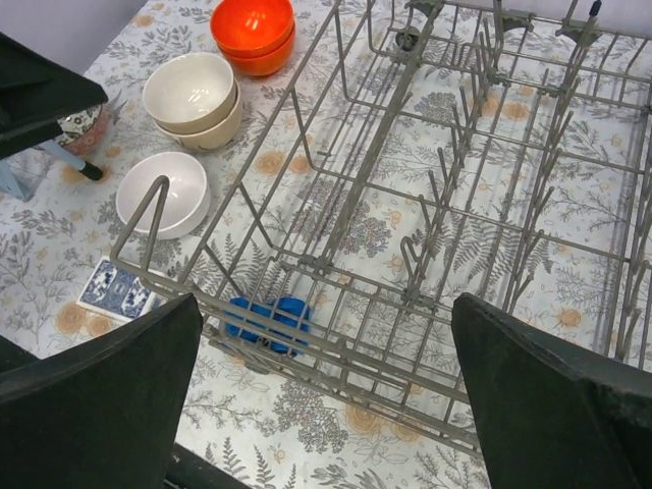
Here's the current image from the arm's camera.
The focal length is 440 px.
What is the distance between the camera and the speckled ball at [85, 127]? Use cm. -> 57.4 cm
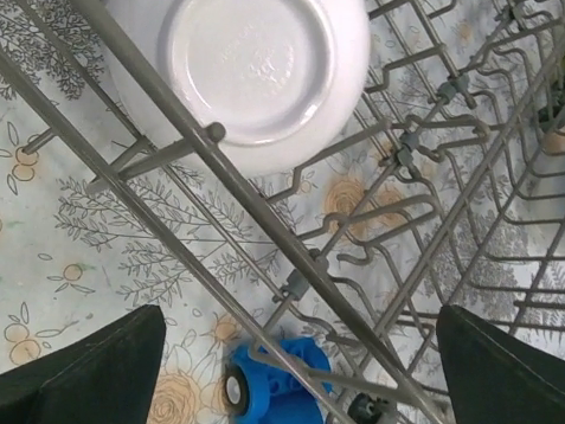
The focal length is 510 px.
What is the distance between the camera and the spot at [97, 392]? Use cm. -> 10.2 cm
